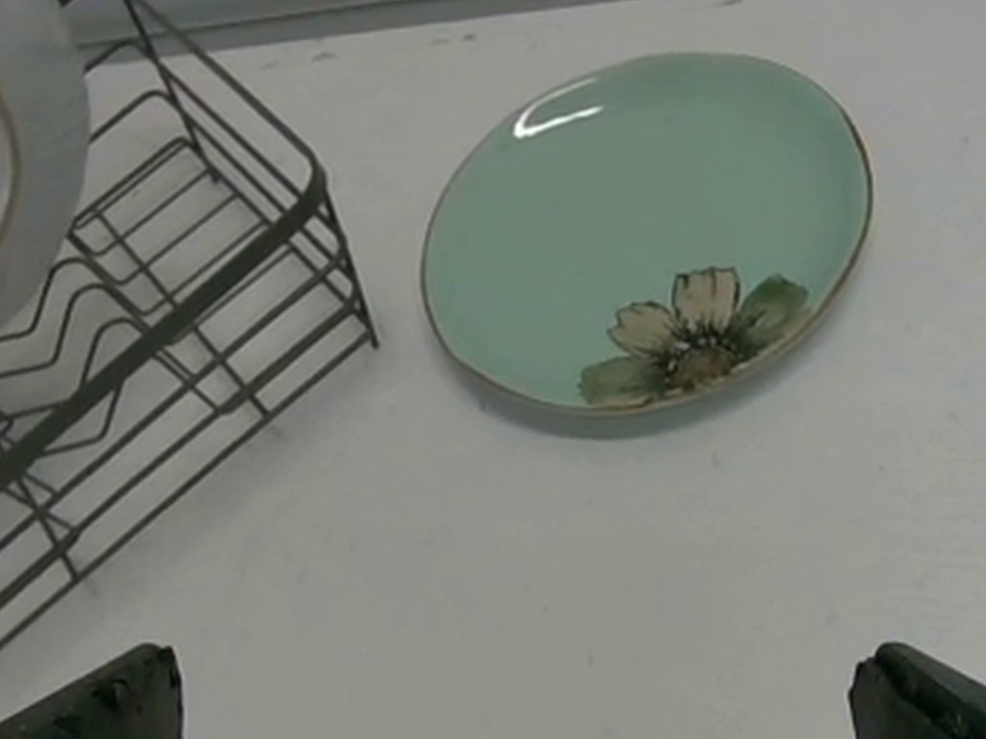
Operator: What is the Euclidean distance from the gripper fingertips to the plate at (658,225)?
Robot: Looks like 375 millimetres.
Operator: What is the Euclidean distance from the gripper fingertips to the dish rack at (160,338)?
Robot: Looks like 326 millimetres.
